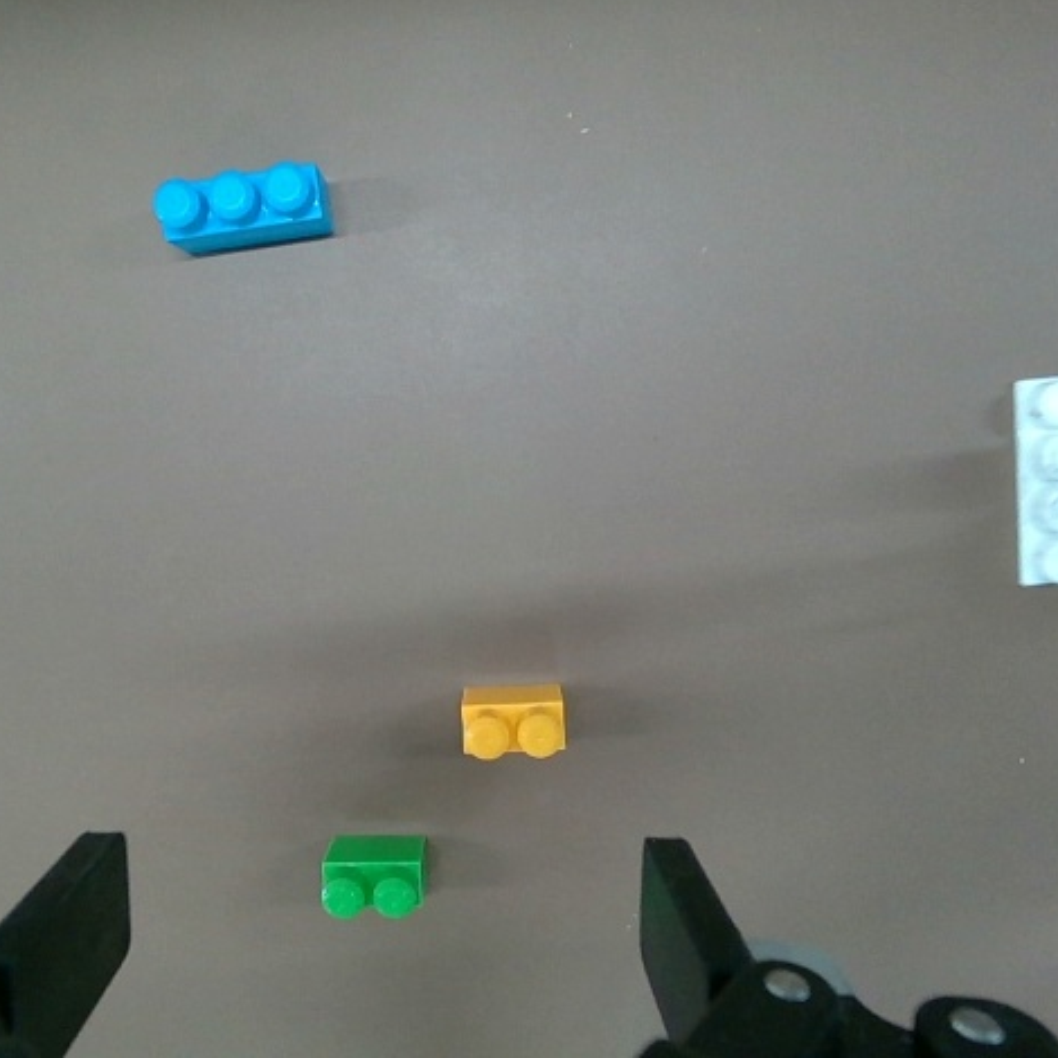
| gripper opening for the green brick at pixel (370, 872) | 65 mm |
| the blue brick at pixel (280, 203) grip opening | 44 mm |
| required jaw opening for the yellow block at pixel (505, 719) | 39 mm |
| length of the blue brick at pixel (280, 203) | 96 mm |
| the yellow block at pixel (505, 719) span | 61 mm |
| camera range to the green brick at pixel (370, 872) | 542 mm |
